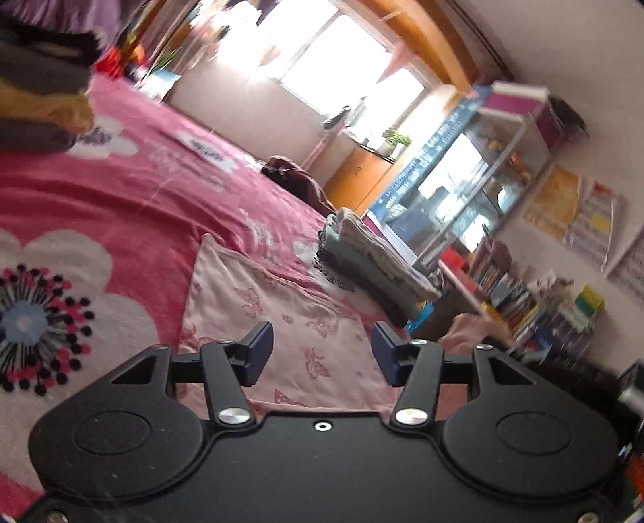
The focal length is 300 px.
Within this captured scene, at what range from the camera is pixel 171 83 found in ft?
7.269

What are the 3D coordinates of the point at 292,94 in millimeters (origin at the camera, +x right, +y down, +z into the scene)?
(-351, -1837, 2987)

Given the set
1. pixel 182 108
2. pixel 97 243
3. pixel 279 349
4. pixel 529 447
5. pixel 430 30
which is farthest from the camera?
pixel 182 108

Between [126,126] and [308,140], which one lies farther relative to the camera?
[308,140]

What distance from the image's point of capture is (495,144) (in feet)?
5.723

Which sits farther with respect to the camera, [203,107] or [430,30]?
[203,107]

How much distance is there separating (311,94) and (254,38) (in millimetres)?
966

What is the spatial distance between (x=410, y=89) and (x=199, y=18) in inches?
103.57

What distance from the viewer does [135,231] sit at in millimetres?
294

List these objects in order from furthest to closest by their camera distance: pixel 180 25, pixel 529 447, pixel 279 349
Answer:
pixel 180 25 > pixel 279 349 > pixel 529 447

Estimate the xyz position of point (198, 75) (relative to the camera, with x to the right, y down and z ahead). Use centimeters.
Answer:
(-135.5, -199.0, 260.1)

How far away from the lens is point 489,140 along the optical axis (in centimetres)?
182.3

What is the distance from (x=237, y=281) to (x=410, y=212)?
6.247 ft

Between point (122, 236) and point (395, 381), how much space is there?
0.309 m

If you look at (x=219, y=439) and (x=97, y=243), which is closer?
(x=219, y=439)

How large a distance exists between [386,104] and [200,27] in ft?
7.707

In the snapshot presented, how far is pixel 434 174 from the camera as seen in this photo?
6.736 ft

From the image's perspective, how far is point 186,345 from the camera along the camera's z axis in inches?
9.33

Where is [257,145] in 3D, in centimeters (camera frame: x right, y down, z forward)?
(-74.7, -128.3, 317.7)

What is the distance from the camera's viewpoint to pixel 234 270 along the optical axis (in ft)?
1.237

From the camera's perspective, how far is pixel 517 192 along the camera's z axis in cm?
165.7

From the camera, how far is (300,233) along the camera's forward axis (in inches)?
27.87

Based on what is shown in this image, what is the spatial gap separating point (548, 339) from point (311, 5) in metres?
3.758
